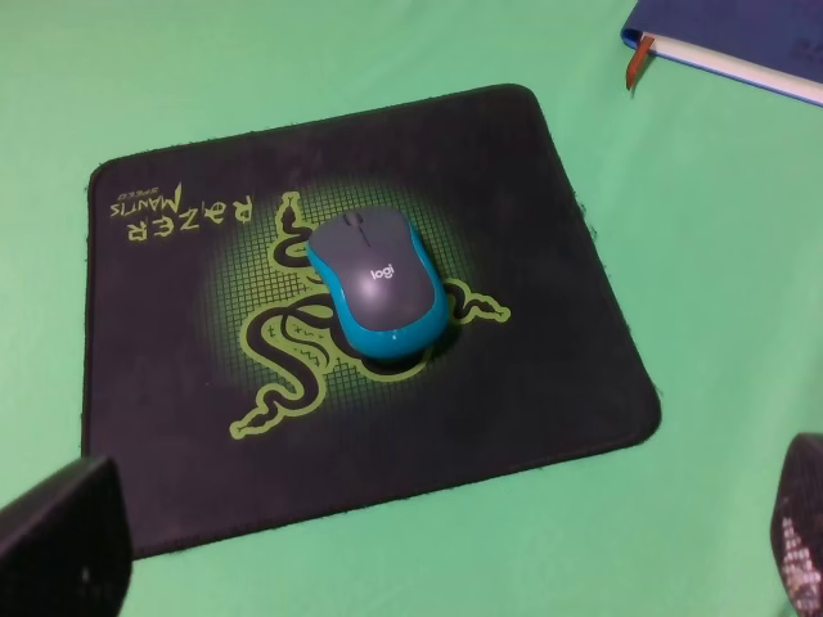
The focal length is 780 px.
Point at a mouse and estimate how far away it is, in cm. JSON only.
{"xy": [367, 253], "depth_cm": 37.3}
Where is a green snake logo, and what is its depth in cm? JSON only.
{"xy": [292, 334], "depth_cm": 39.1}
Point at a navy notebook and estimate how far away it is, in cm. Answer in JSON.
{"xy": [764, 44], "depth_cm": 45.6}
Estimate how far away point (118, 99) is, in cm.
49.4
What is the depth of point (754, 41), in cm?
45.7
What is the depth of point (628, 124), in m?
0.45
